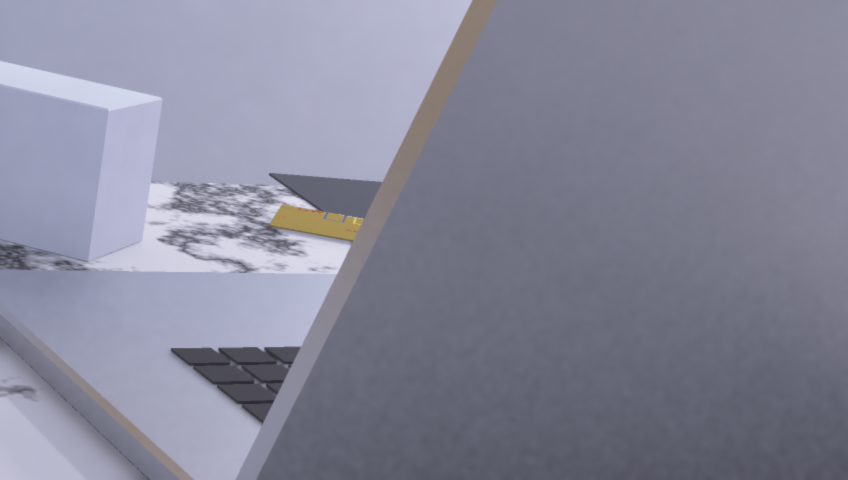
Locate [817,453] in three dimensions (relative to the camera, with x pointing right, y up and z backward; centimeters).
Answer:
(13.5, -7.3, -61.5)

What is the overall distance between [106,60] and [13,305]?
0.632m

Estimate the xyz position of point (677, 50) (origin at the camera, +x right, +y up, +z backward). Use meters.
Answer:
(0.062, 0.046, -0.439)

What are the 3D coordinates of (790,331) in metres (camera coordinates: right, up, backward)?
(0.113, -0.028, -0.552)

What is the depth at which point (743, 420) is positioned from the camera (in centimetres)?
57.8

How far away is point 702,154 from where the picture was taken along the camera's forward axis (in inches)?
18.59

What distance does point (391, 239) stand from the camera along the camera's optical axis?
44.4 cm

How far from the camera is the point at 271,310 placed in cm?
71.5

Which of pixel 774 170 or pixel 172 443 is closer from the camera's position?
pixel 774 170

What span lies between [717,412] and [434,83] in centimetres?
19.4

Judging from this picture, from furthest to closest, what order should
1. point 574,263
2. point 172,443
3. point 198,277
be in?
point 198,277 > point 172,443 > point 574,263

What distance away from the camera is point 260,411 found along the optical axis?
0.592 meters

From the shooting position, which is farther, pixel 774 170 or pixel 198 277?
pixel 198 277

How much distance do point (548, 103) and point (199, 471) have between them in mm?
173

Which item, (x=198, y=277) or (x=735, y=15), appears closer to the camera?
(x=735, y=15)

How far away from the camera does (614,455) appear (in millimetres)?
560

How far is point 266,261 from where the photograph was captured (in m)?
0.844

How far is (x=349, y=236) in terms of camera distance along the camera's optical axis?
0.914m

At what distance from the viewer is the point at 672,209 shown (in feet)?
1.586

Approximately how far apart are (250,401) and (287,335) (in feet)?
0.285

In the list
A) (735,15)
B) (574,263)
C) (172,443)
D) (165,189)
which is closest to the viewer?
(735,15)

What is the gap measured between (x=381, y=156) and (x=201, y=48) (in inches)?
7.57

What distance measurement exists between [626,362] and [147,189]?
0.363 meters
